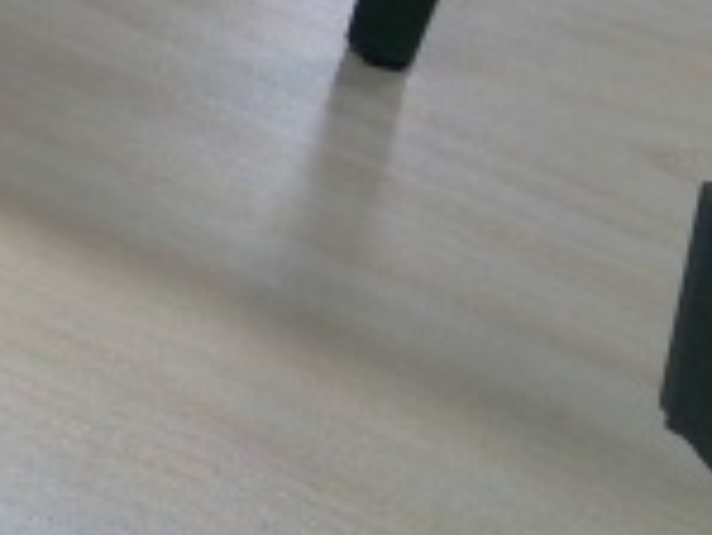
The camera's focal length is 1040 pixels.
1. Compute the norm of the vector from the spot at x=150, y=403 to the spot at x=59, y=532. I need it in centimetres. Write numbers in words.
Two centimetres
2. What's the distance from my viewpoint to the spot at x=160, y=260? I need it in centimetres. Write numbers in words.
Thirteen centimetres
3. Work out how far the spot at x=265, y=198 is from the spot at x=422, y=437. I need it in centimetres. Write numbers in words.
Four centimetres
